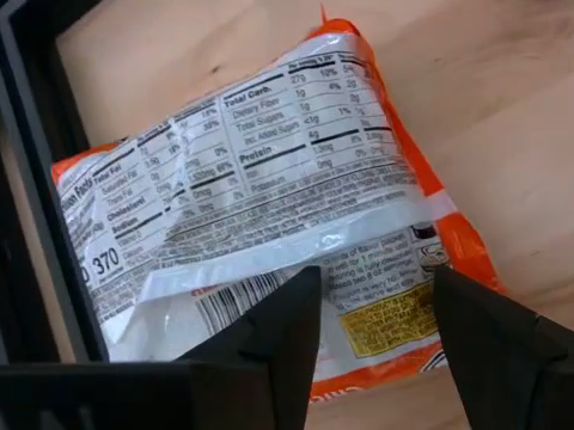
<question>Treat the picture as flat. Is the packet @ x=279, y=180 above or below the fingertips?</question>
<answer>above</answer>
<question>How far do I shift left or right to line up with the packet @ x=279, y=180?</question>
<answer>left 2.8 cm</answer>
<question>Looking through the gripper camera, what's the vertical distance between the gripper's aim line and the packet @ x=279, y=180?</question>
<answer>up 2.8 cm</answer>
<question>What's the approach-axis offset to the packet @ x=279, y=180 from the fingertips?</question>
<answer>roughly 0.8 cm</answer>
